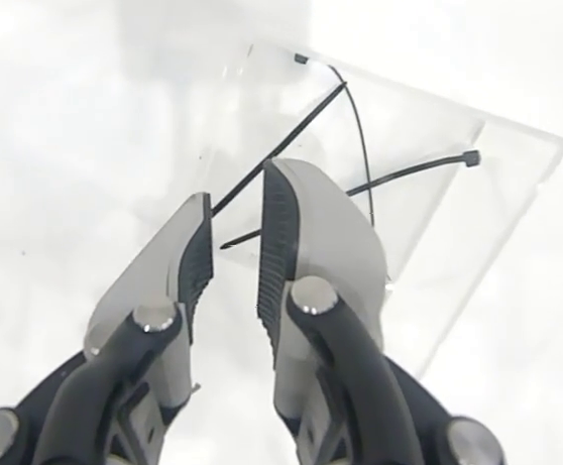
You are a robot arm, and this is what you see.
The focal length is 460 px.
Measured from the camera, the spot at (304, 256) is 9.5 cm away.
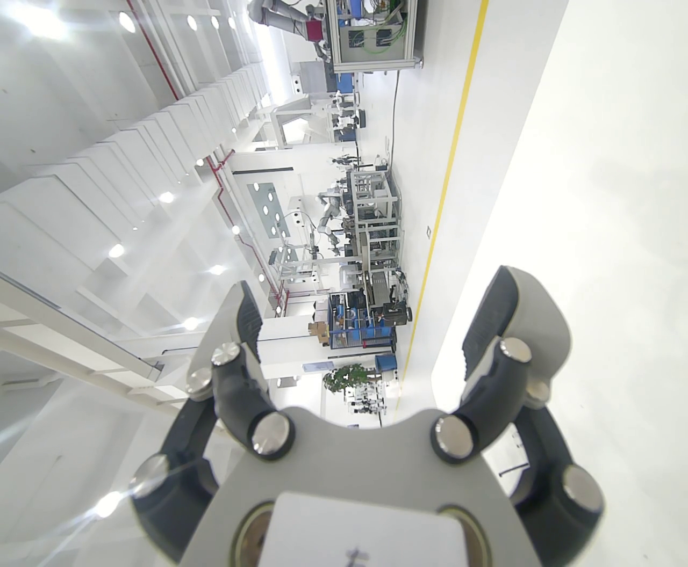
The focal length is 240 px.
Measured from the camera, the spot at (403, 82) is 317.9 cm away.
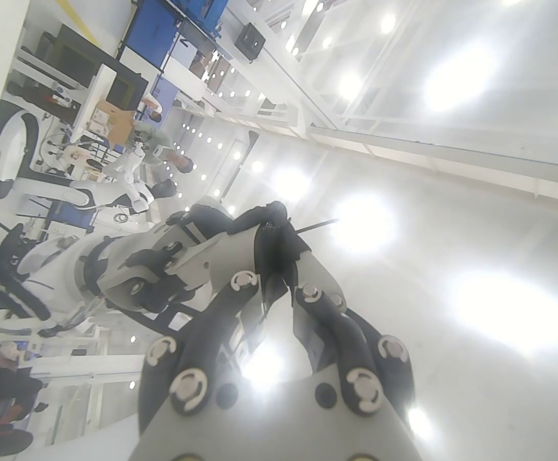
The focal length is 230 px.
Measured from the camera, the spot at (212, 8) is 441.3 cm away.
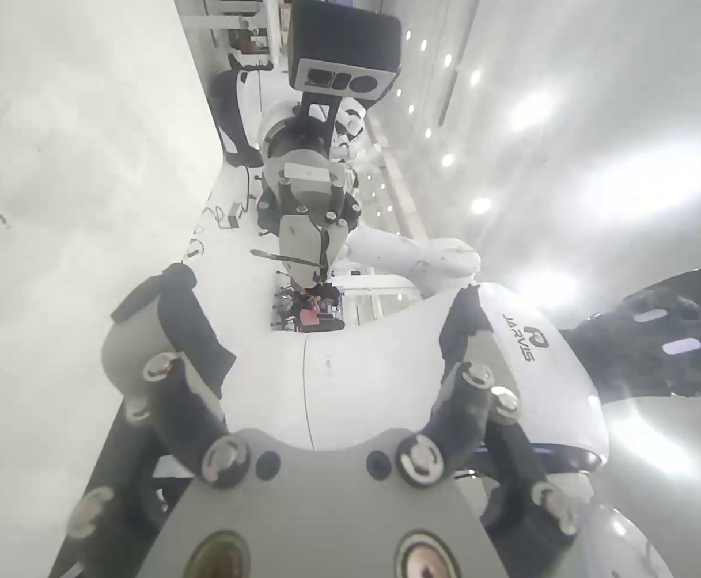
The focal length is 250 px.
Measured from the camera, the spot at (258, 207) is 19.2 cm away.
